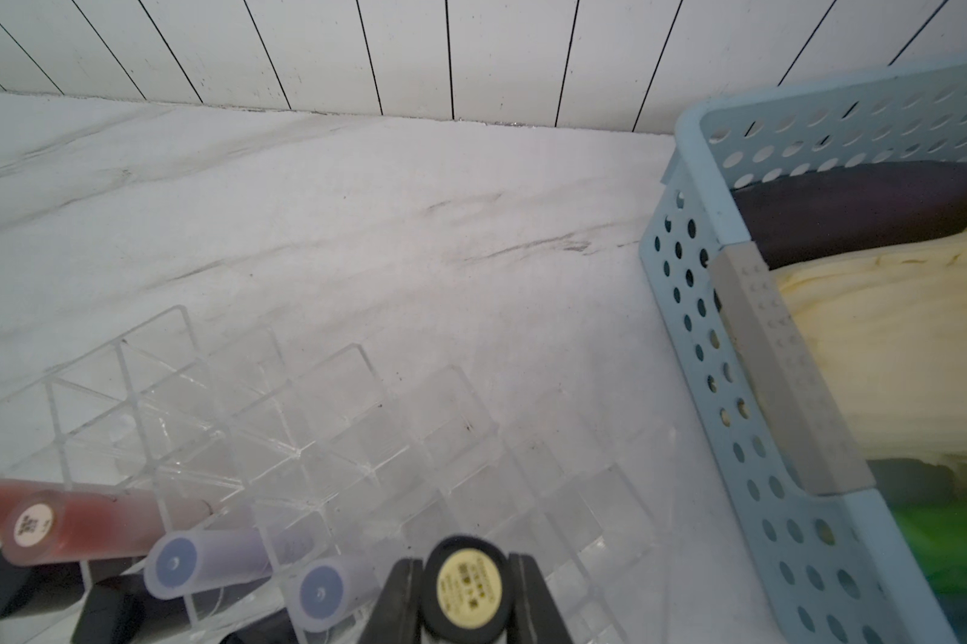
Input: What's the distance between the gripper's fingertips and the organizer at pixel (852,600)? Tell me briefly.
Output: The organizer at pixel (852,600) is 128 millimetres away.
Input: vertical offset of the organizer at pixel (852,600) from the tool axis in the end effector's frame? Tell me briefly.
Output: The gripper should go 35 millimetres down.
